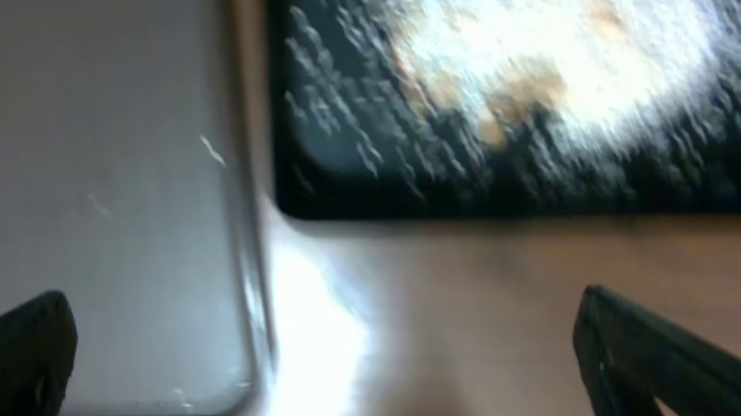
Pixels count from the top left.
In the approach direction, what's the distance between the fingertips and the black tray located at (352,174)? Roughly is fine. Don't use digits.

nineteen centimetres

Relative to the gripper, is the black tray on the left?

no

